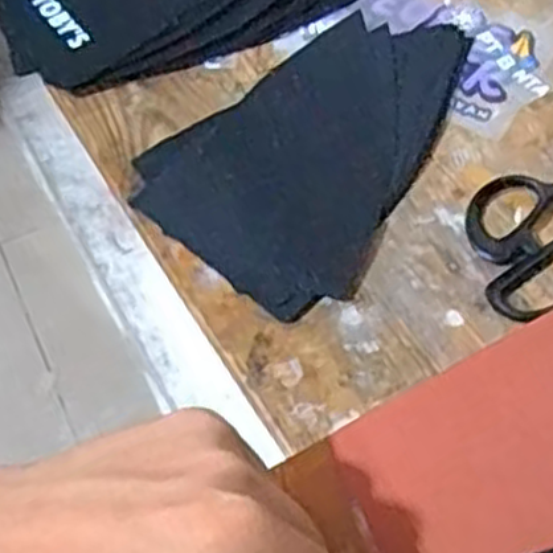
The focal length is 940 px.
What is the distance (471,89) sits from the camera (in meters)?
0.540

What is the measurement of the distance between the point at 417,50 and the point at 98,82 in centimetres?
18.7

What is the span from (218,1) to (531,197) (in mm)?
222

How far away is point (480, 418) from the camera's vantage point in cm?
31.2

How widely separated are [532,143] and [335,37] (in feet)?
0.437

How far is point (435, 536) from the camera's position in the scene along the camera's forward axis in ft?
0.976

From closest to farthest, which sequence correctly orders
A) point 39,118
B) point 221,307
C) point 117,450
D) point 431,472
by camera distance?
1. point 117,450
2. point 431,472
3. point 221,307
4. point 39,118

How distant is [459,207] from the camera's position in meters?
0.507

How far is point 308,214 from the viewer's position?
506 mm

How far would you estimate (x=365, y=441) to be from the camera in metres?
0.313

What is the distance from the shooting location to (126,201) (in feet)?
1.685

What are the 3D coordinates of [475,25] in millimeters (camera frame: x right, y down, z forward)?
(121, -153, 559)

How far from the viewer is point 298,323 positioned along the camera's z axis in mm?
484

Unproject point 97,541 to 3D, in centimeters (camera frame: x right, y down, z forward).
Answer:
(-4.4, 6.6, 24.7)

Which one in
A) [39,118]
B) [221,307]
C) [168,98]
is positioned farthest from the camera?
[39,118]

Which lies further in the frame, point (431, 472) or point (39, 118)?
point (39, 118)

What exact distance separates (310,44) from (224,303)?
17.2 cm

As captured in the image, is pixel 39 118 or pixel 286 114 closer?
pixel 286 114

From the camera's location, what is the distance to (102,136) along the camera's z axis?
535 millimetres

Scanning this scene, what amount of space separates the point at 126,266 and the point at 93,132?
0.723 meters

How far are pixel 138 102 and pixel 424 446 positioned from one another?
1.018ft

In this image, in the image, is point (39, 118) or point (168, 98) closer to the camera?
point (168, 98)

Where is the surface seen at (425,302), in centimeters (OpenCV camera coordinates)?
(7.7, 1.3, 48.5)
